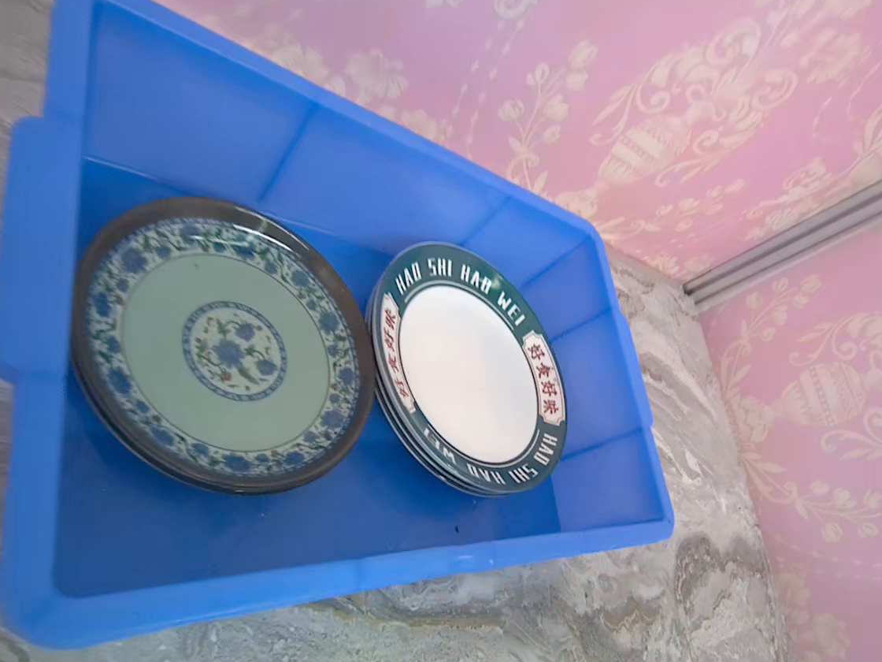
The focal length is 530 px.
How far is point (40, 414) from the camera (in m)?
0.16
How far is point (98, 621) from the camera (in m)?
0.15
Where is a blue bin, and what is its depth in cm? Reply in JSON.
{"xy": [172, 114], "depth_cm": 26.9}
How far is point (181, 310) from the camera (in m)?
0.27
